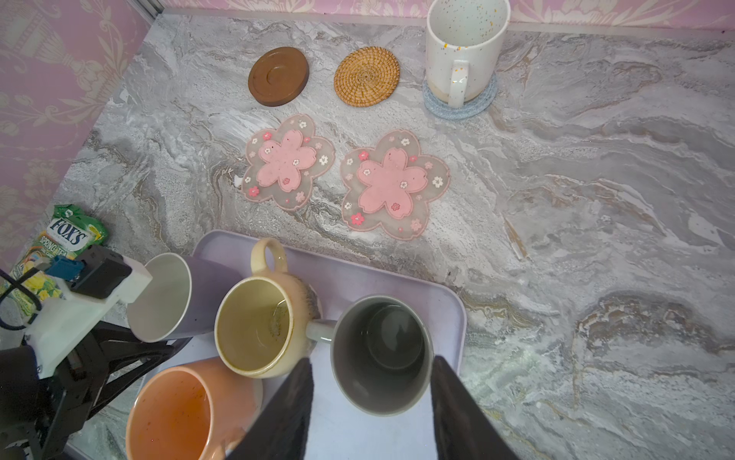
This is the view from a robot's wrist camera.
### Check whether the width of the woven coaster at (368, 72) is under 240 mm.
Yes.

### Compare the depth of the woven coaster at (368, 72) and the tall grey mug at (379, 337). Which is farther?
The woven coaster.

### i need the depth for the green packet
Approx. 424 mm.

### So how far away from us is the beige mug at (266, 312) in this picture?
Approx. 312 mm.

